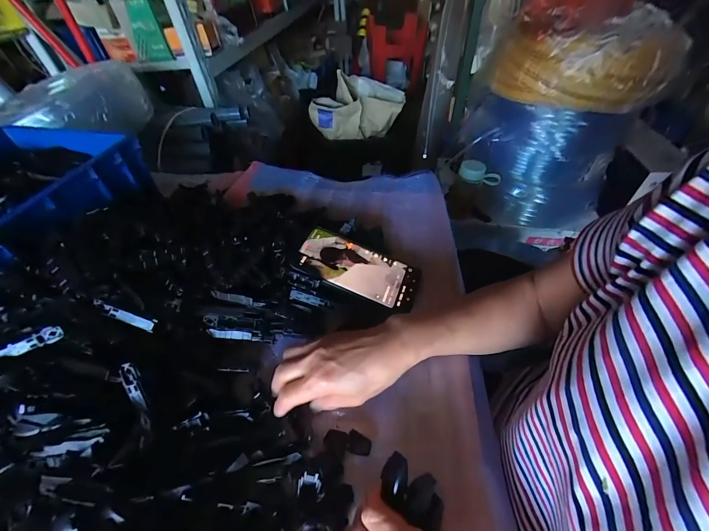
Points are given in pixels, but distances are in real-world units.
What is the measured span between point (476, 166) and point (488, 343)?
58.6 centimetres

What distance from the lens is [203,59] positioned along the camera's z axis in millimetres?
831

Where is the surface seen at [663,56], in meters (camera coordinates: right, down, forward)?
(0.557, -0.377, 0.555)

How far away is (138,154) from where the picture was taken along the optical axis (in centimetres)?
49.8

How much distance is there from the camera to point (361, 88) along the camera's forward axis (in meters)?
1.14

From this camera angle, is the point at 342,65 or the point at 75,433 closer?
the point at 75,433

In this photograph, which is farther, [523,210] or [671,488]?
[523,210]

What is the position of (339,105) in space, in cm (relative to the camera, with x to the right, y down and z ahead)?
(-5.1, -53.3, 102.4)

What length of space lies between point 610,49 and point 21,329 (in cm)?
94.3

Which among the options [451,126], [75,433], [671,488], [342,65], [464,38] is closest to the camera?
[671,488]

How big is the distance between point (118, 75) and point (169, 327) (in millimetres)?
657

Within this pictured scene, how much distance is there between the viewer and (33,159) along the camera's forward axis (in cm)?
49.9

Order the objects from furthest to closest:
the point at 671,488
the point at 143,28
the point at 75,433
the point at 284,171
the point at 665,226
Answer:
the point at 143,28
the point at 284,171
the point at 75,433
the point at 665,226
the point at 671,488

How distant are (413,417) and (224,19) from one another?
42.66 inches

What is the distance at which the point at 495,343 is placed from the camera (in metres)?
0.33

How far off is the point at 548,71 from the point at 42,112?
3.338ft

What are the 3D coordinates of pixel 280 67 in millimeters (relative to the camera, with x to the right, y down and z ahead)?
(-319, -851, 1323)

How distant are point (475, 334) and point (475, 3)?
3.262ft

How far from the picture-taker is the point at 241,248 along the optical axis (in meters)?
0.39

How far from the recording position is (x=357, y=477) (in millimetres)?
274

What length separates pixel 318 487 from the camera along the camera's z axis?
0.869 ft

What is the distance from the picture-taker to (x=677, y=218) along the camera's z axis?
18.2cm

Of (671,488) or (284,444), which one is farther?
(284,444)
